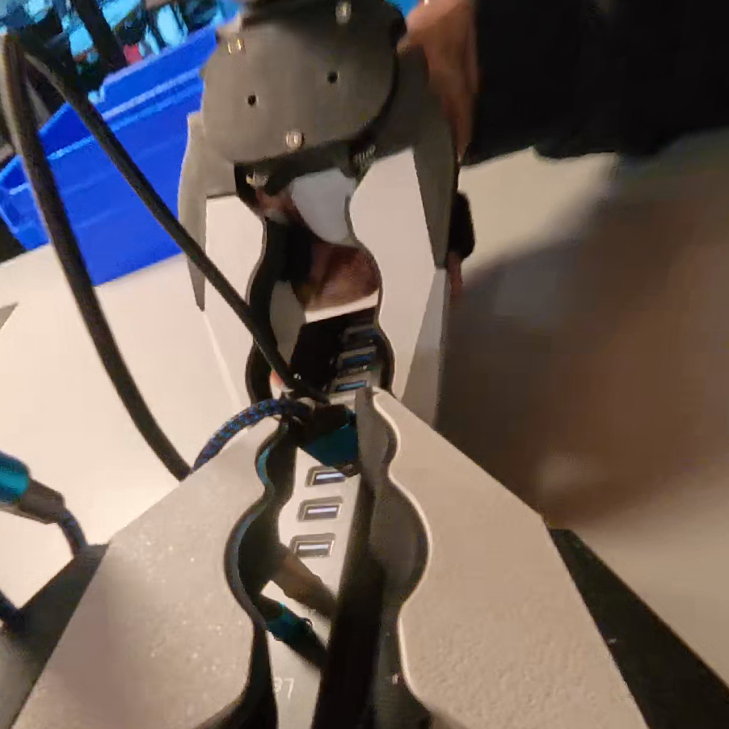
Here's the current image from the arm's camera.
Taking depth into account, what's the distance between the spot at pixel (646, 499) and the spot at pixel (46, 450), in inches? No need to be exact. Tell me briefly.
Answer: Roughly 13 in.
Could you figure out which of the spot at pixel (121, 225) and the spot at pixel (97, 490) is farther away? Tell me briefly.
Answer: the spot at pixel (121, 225)
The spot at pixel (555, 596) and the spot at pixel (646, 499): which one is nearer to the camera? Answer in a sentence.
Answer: That's the spot at pixel (555, 596).
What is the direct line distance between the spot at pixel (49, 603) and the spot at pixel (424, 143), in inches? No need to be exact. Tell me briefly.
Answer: 8 in
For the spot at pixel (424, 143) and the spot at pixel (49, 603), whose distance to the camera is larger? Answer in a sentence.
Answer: The spot at pixel (424, 143) is the farther one.
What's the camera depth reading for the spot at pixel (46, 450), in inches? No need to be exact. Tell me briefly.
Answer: Approximately 15 in.
